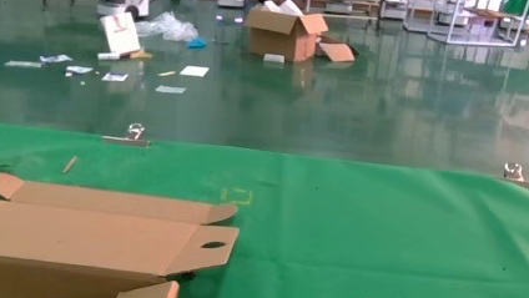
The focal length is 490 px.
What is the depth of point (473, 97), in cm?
358.7
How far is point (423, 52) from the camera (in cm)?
456.2
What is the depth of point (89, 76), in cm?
345.7
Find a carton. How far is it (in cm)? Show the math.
Pixel: (283, 35)
Endpoints: (251, 32), (315, 39)
Span in the image = √((315 − 251)² + (39 − 32)²) = 64 px
Real span ≈ 55.9 cm
Distance = focal length × real span / span in the image = 490 × 55.9 / 64 = 428.0 cm
